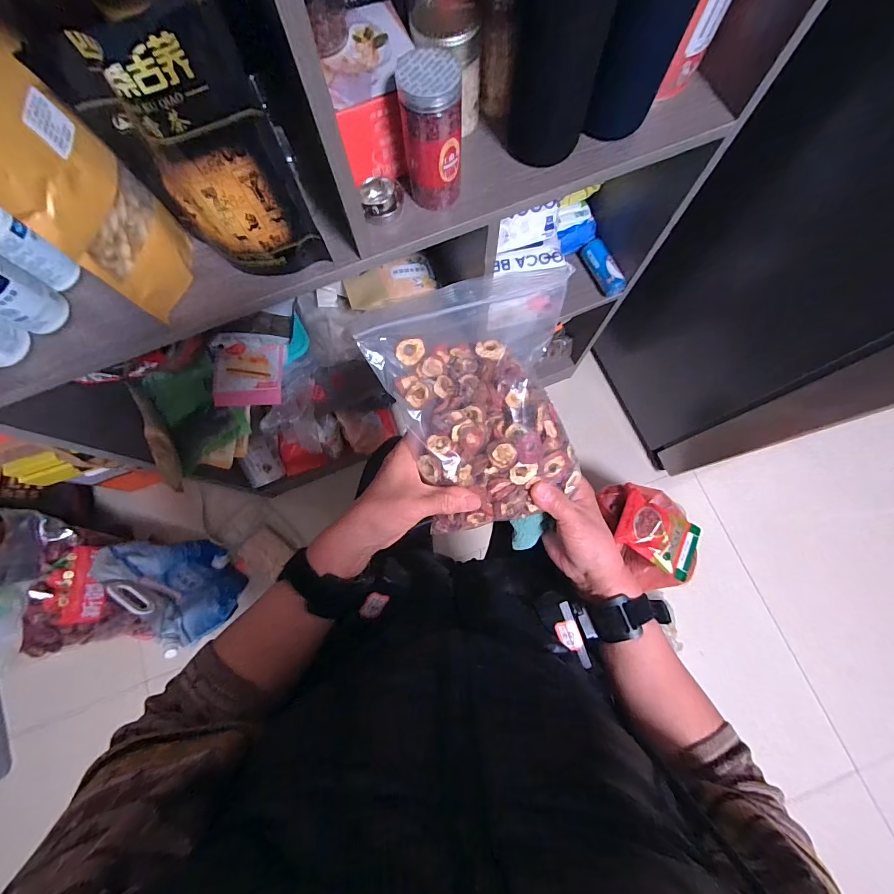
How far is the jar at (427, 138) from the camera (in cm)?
40.3
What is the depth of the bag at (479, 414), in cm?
33.8
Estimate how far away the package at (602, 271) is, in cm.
78.2
